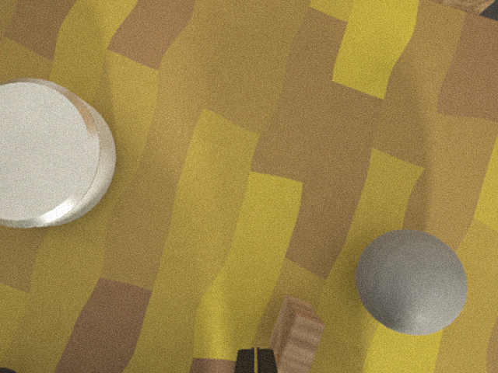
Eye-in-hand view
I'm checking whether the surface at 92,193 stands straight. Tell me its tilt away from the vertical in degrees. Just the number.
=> 0
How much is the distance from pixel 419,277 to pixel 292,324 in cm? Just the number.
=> 7
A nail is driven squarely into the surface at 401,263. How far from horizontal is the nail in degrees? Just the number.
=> 53
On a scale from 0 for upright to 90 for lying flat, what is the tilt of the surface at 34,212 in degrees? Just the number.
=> 90
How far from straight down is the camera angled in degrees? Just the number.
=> 5
